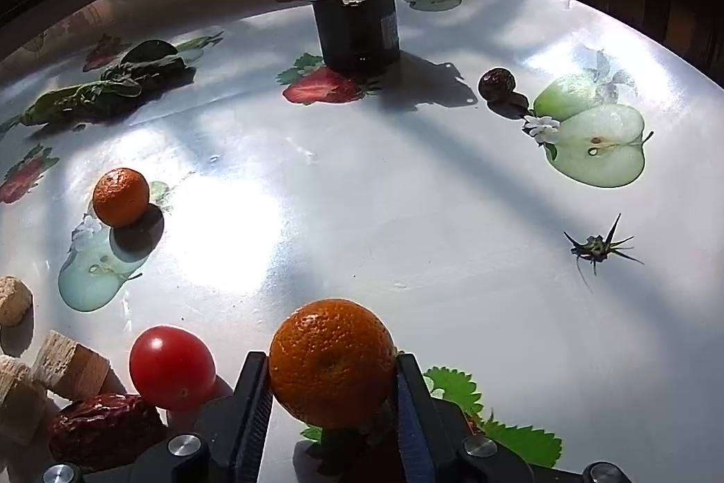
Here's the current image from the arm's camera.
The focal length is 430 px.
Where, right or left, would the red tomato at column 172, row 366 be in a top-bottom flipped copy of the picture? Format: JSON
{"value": "left"}
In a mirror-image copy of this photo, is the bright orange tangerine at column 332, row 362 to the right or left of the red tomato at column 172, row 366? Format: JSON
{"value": "left"}
